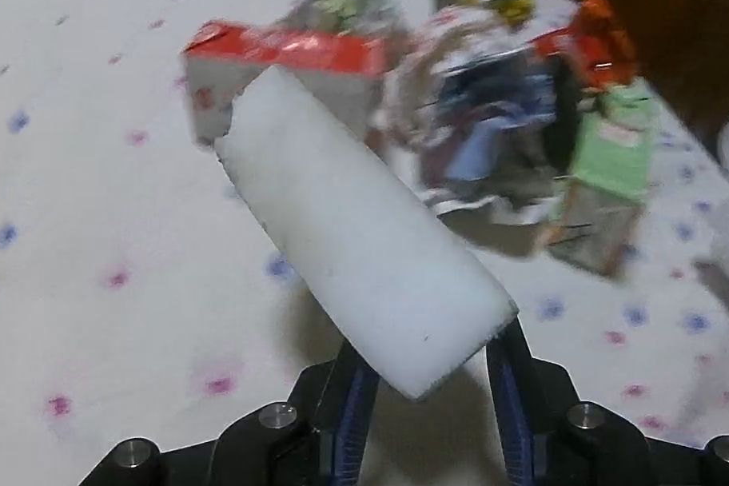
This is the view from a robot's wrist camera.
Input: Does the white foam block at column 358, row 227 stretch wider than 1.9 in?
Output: No
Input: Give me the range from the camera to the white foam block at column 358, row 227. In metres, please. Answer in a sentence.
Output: The white foam block at column 358, row 227 appears at a camera distance of 0.095 m.
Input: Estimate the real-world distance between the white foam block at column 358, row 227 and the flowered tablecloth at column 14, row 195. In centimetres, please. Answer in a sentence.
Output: The direct distance between the white foam block at column 358, row 227 and the flowered tablecloth at column 14, row 195 works out to 17.8 cm.
